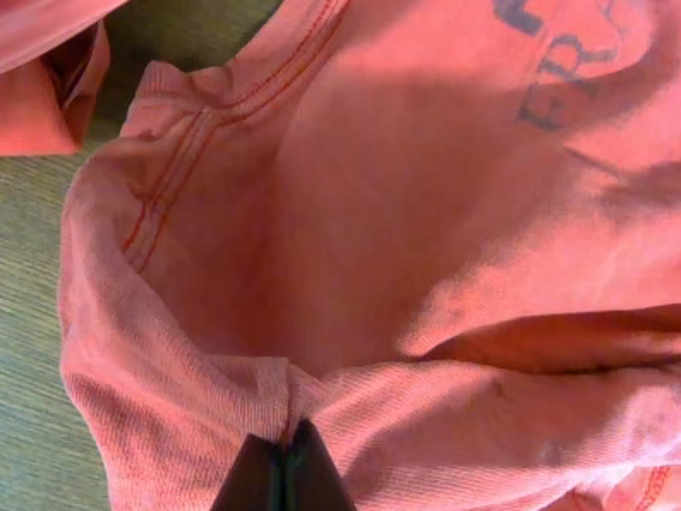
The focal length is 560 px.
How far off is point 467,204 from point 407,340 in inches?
2.05

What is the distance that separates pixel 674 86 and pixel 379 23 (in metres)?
0.109

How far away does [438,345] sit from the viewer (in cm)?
19.7

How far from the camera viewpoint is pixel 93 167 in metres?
0.176

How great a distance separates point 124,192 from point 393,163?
9.2cm

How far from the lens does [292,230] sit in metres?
0.193

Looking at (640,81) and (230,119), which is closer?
(230,119)

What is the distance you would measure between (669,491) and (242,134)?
0.204m

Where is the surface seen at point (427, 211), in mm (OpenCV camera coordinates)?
(30, -15, 199)

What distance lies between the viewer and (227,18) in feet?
0.666

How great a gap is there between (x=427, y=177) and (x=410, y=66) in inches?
1.55

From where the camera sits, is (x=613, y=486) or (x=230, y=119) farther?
(x=613, y=486)

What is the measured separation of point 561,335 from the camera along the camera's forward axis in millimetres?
210

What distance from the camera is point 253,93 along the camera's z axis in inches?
7.52

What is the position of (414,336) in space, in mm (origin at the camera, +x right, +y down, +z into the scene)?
(24, 28, 192)

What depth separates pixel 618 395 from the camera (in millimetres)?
203

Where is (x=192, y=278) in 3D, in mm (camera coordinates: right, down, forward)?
(-49, 8, 179)

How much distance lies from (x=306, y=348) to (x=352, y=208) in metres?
0.051

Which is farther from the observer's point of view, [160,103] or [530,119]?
[530,119]

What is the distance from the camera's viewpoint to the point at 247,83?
191 mm

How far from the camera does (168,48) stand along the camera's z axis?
19.9 centimetres
